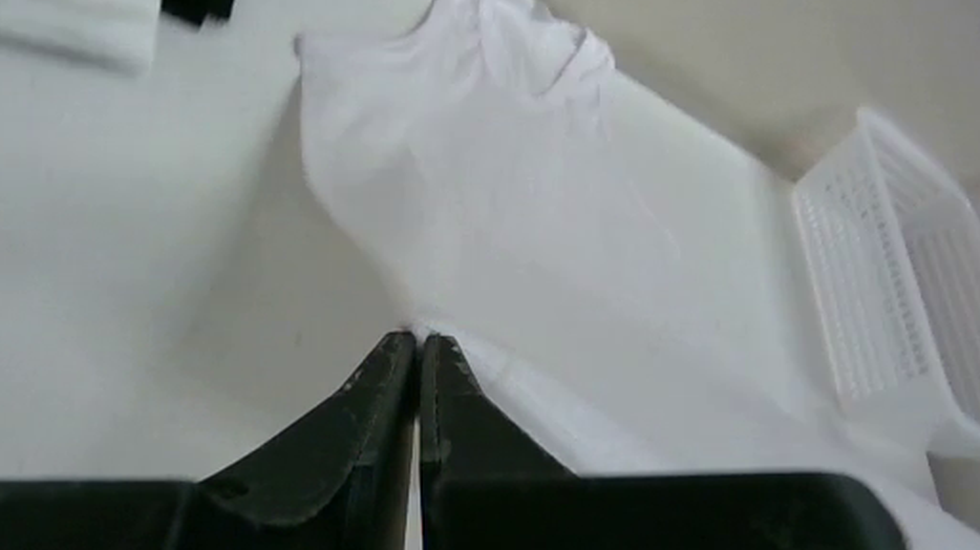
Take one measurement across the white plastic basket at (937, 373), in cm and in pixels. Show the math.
Physical span ≈ 32.0 cm
Edge pixels: (844, 142), (966, 455)
Apparent span = √((966 - 844)² + (455 - 142)²) = 336 px
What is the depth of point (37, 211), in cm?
34.1
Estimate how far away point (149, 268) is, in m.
0.361
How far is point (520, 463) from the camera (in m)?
0.082
